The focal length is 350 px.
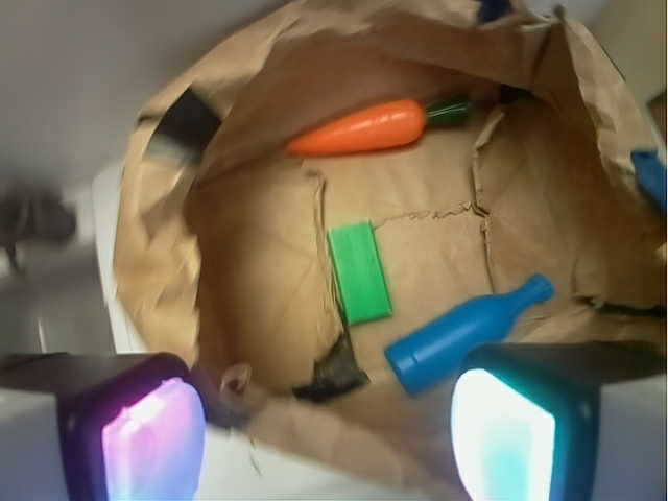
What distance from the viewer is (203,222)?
0.25 meters

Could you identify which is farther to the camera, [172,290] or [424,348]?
[424,348]

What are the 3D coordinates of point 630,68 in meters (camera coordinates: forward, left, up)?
(0.215, -0.224, 0.134)

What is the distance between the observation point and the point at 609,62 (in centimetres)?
13.3

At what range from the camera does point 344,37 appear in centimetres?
18.0

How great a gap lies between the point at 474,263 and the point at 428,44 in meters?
0.14

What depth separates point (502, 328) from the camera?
206 mm

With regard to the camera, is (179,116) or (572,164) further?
(572,164)

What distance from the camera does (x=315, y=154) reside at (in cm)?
25.1

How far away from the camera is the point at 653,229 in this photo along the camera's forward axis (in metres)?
0.14

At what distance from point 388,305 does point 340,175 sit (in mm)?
98

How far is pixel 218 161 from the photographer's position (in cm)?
24.6

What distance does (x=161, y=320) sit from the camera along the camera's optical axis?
5.31 inches

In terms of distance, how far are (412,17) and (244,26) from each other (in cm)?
9.0

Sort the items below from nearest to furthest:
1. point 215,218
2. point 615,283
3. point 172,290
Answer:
point 172,290 → point 615,283 → point 215,218

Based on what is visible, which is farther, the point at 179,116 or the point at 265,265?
the point at 265,265

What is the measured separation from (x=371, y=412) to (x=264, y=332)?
0.09 m

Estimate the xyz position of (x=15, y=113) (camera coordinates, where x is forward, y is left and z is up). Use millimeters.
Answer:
(188, 183, 86)

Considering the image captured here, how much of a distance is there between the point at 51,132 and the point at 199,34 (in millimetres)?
123

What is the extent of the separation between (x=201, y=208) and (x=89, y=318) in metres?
0.12

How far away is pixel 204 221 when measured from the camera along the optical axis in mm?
252

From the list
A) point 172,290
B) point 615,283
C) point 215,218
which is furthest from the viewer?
point 215,218

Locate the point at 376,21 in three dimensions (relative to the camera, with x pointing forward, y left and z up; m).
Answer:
(0.175, -0.031, 0.124)
